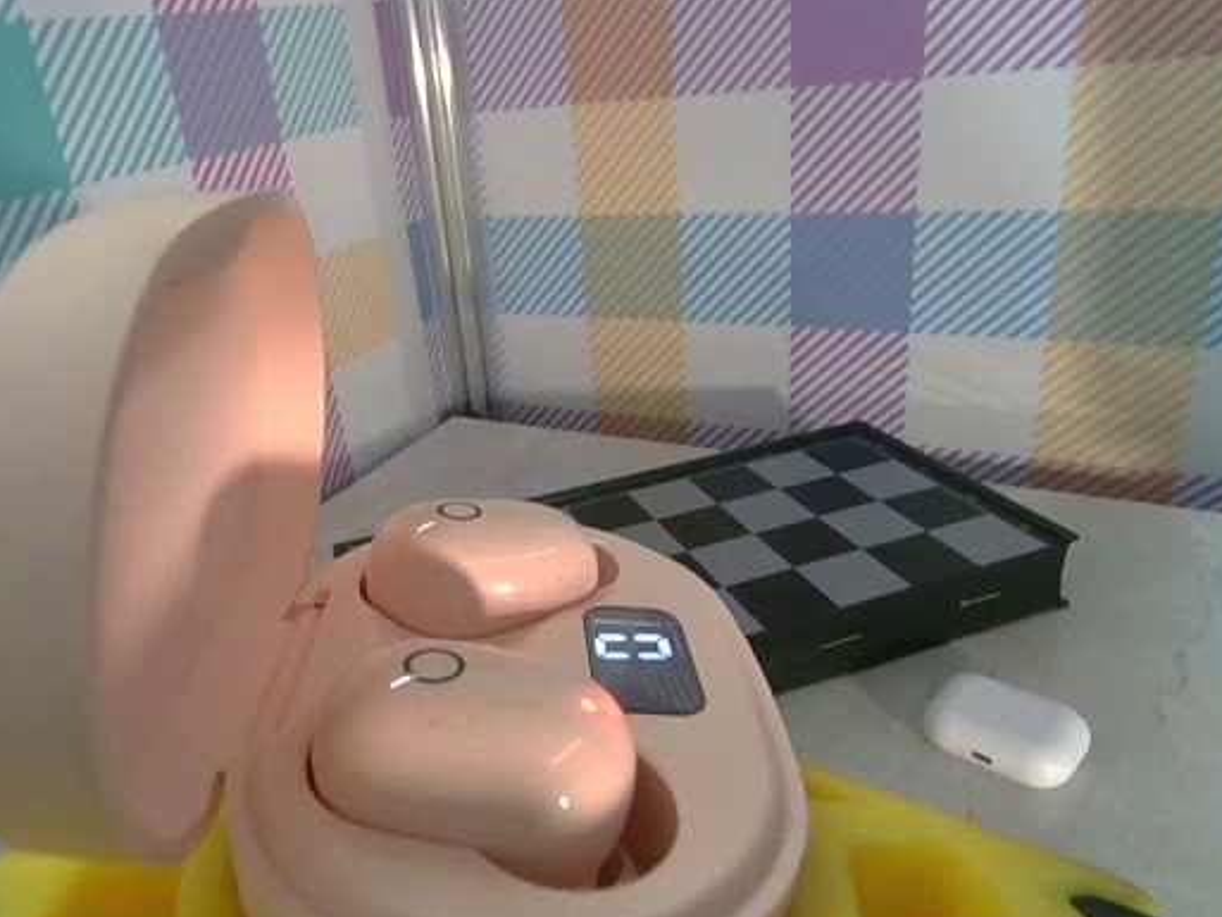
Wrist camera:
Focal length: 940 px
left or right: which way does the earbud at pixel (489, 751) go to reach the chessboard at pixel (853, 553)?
right
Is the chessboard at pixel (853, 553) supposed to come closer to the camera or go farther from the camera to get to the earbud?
closer
